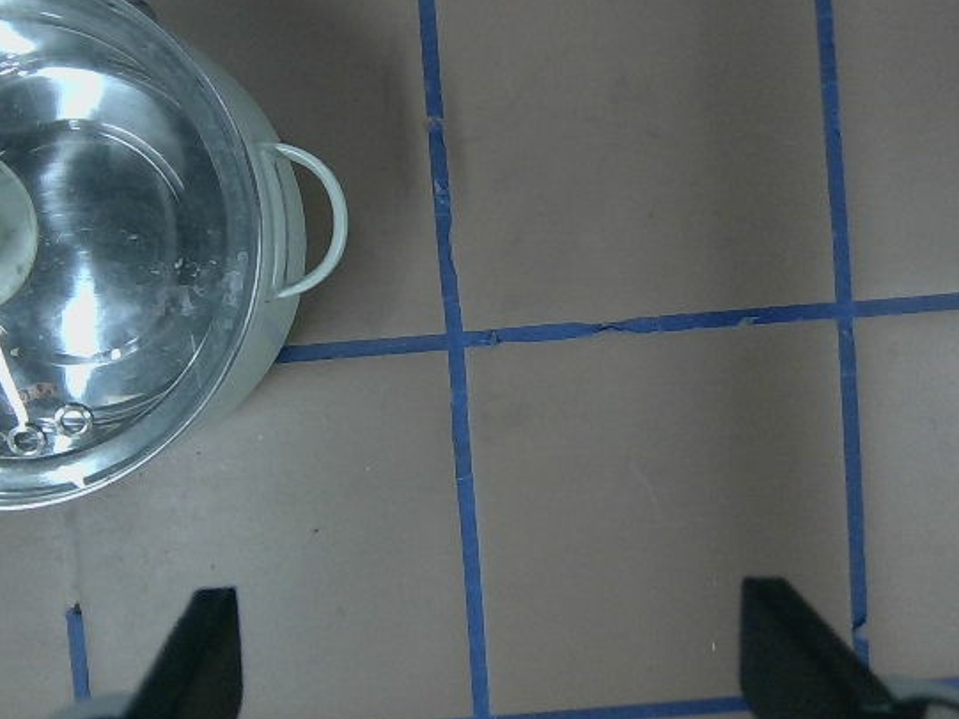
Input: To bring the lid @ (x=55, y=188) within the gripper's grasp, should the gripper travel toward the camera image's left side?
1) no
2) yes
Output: 2
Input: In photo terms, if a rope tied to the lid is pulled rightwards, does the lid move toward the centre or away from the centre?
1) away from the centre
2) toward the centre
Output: 2
